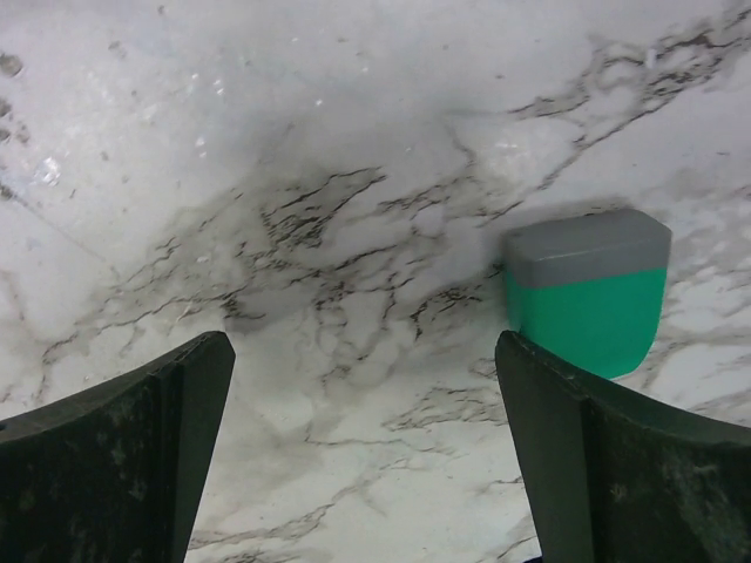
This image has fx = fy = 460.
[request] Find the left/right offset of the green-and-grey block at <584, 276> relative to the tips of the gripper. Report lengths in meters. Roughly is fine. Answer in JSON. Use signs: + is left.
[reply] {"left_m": -0.07}
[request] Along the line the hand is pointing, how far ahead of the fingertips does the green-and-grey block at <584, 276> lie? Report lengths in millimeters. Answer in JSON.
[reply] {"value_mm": 5}
